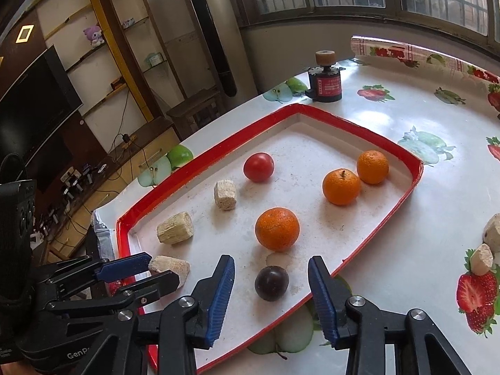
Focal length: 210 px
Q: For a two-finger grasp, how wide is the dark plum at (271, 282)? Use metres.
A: About 0.024 metres
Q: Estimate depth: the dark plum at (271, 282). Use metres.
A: About 0.146 metres
